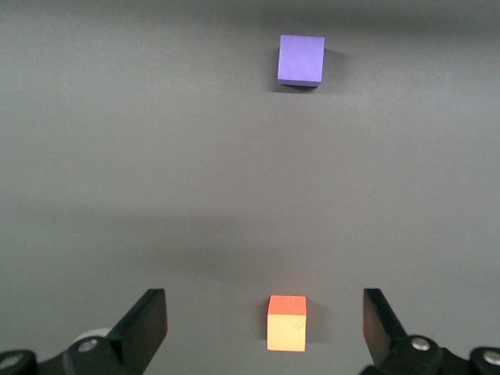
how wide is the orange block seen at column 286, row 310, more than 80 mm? no
